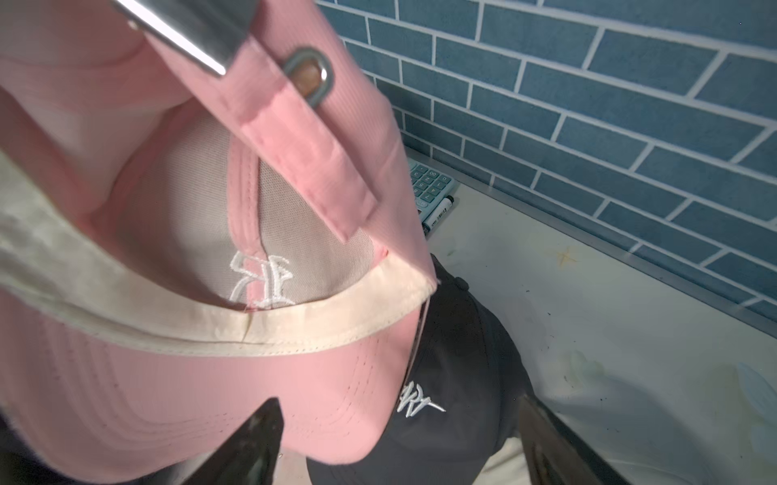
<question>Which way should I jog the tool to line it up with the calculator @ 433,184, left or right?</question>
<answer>Right</answer>
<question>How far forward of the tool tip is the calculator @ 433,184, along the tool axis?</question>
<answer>Approx. 37.4 cm</answer>
